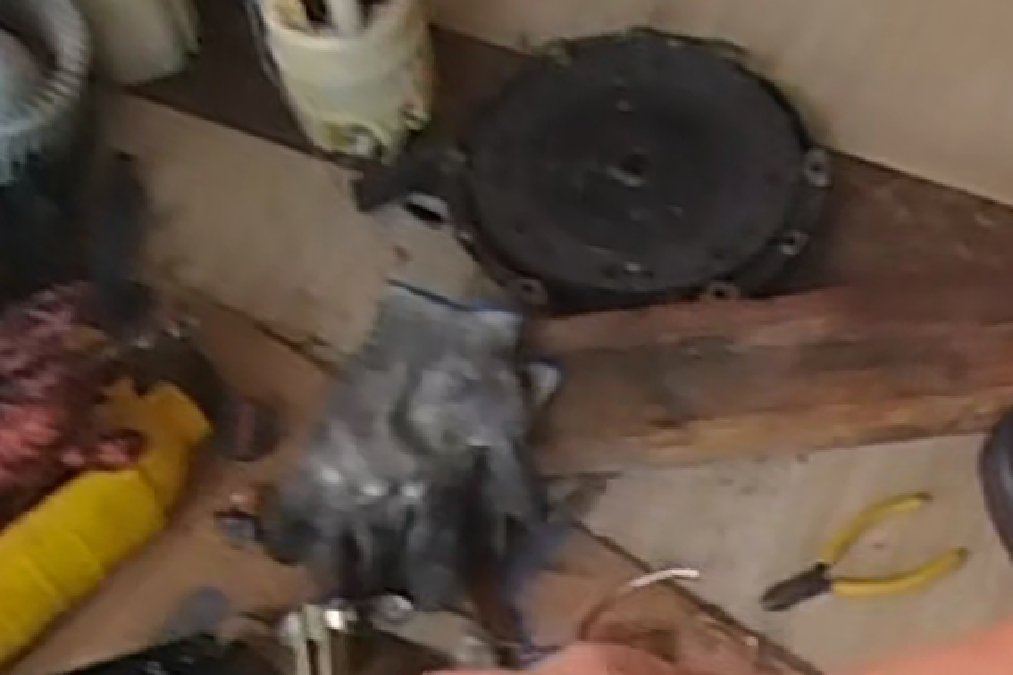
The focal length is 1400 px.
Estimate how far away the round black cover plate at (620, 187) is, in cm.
96.4
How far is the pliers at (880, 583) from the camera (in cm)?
83.5
